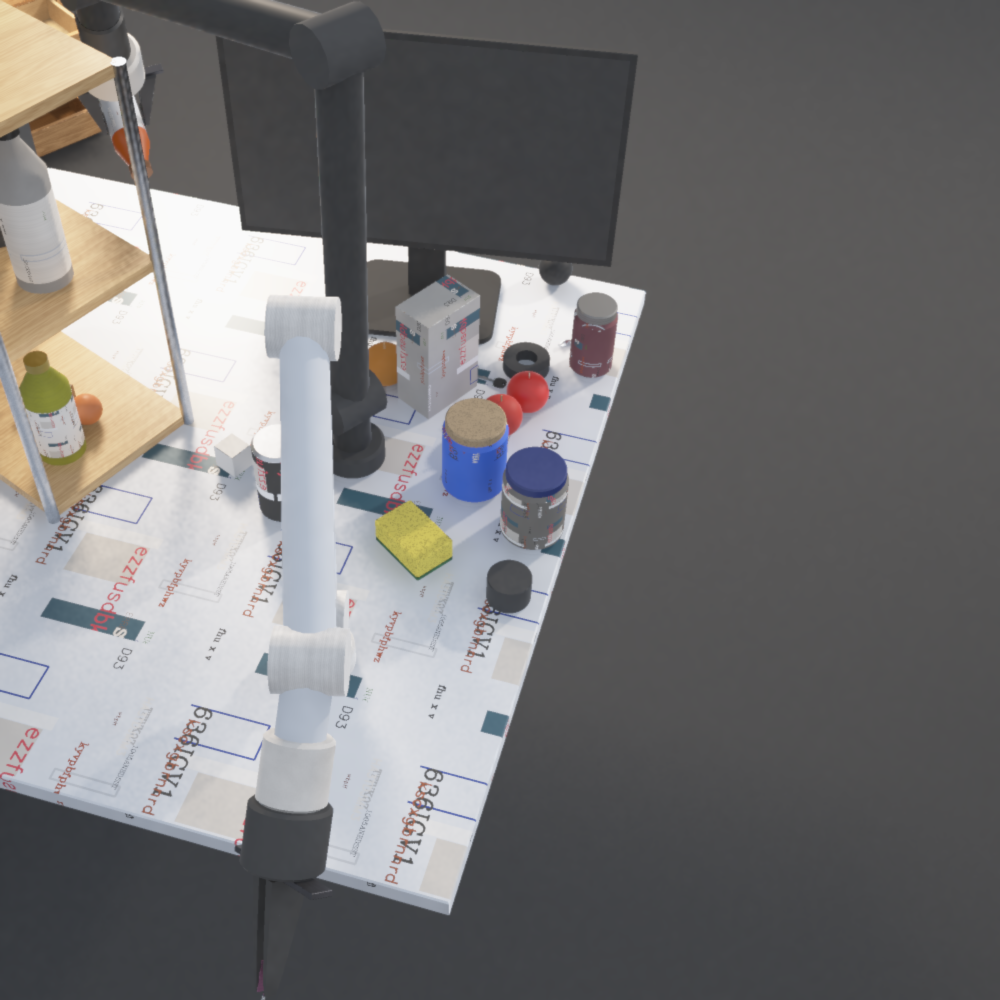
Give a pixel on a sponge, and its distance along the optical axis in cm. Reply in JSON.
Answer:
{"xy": [414, 540], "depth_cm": 165.8}

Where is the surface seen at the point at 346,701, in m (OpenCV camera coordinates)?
(-0.179, 0.235, 1.543)

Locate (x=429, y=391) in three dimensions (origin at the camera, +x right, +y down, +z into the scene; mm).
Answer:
(-97, -149, 1815)

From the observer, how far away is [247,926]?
2008 mm

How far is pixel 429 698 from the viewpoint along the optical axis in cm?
155.0

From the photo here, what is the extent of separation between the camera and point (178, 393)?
1786 mm

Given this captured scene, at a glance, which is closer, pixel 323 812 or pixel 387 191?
pixel 323 812

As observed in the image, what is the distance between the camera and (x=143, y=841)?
2.09 metres

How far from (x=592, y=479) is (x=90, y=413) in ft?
3.75

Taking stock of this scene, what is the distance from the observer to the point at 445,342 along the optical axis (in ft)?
5.83

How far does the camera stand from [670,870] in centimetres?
209.5

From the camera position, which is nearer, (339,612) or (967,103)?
(339,612)

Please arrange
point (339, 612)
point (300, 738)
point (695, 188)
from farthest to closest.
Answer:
point (695, 188), point (339, 612), point (300, 738)

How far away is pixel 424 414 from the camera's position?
1.85 metres

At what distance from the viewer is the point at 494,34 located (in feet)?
12.39

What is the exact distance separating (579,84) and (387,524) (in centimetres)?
62.1

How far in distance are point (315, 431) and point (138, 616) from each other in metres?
0.49

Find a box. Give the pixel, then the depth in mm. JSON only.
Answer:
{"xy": [437, 345], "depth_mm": 1766}

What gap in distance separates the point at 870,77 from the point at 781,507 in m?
1.69
